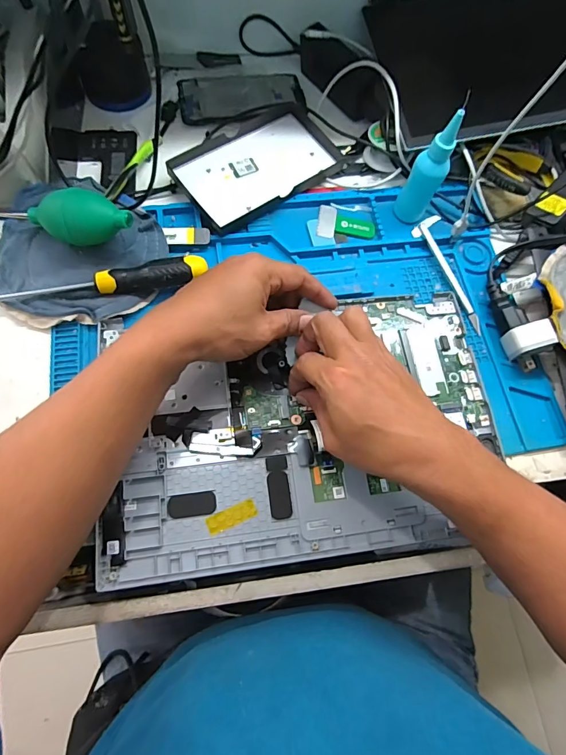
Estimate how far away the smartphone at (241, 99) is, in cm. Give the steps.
Opposite edges: (178, 106), (300, 86)
Real size across the line of sight ~ 15.5 cm
Size in the image = sqrt((300 - 178)**2 + (106 - 86)**2) = 124 px
Focal length ~ 400 px
Distance = focal length * real size / size in the image = 400 * 15.5 / 124 = 50.0 cm
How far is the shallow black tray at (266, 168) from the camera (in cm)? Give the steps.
Opposite edges: (190, 200), (321, 130)
Real size across the line of sight ~ 16.9 cm
Size in the image = sqrt((321 - 190)**2 + (200 - 130)**2) = 149 px
Distance = focal length * real size / size in the image = 400 * 16.9 / 149 = 45.4 cm
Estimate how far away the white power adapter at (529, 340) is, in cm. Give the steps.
Opposite edges: (502, 348), (554, 329)
Real size across the line of sight ~ 5.5 cm
Size in the image = sqrt((554 - 502)**2 + (348 - 329)**2) = 55 px
Distance = focal length * real size / size in the image = 400 * 5.5 / 55 = 40.0 cm
